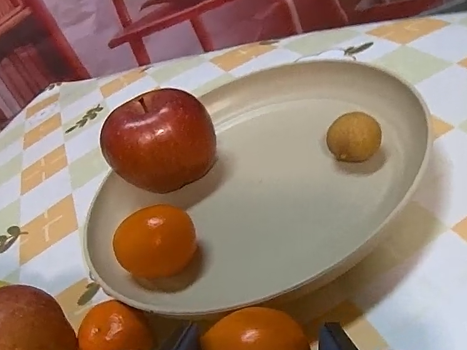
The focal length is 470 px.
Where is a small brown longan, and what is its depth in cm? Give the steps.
Location: (354, 136)
Opposite edges: (326, 136), (381, 136)
Size in the image = 381 - 326 = 55 px
Actual size: about 2.9 cm
Depth = focal length * actual size / size in the image = 470 * 2.9 / 55 = 24.8 cm
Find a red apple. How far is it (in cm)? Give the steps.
Location: (159, 139)
Opposite edges: (109, 164), (210, 117)
Size in the image = sqrt((210 - 109)^2 + (164 - 117)^2) = 111 px
Actual size: about 6.5 cm
Depth = focal length * actual size / size in the image = 470 * 6.5 / 111 = 27.5 cm
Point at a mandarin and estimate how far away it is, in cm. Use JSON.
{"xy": [110, 328], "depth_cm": 19.4}
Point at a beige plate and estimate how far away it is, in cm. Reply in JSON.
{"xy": [284, 218], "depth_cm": 23.7}
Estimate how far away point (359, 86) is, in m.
0.273
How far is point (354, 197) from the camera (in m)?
0.228
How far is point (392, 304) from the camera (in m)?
0.183
